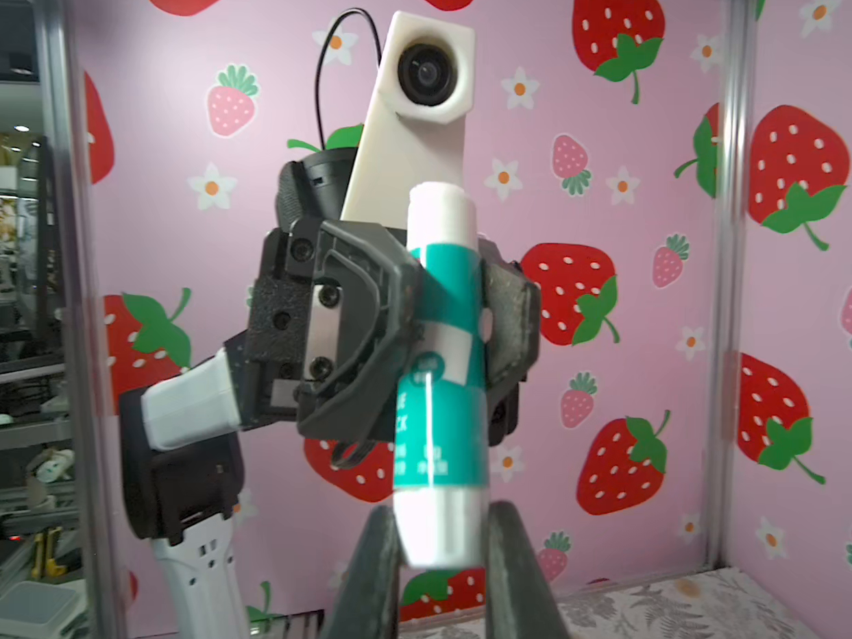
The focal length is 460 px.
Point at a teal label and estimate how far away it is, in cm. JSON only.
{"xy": [441, 455], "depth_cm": 9.4}
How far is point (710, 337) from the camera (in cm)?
81.4
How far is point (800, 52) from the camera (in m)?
0.67
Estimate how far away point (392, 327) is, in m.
0.11
